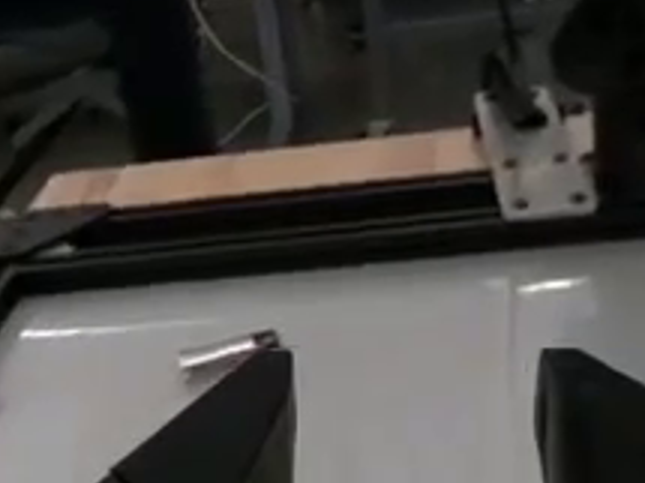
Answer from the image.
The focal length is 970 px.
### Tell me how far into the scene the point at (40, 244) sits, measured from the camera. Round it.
I'd say 58 cm.

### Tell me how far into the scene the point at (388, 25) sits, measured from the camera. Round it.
I'd say 270 cm.

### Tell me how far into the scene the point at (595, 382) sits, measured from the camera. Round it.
I'd say 9 cm.

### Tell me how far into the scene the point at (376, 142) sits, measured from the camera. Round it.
I'd say 68 cm.

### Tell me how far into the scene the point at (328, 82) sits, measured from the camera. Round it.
I'd say 312 cm.

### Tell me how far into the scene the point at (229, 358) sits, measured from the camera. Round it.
I'd say 47 cm.

